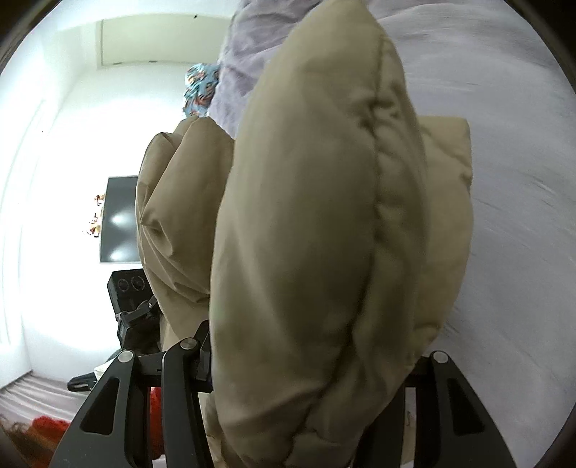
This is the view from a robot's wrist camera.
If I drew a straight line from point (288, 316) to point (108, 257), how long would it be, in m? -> 1.773
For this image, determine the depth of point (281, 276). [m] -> 0.053
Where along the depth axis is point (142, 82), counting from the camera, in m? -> 1.595
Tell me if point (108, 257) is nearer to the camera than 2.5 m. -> yep
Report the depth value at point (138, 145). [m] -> 1.530
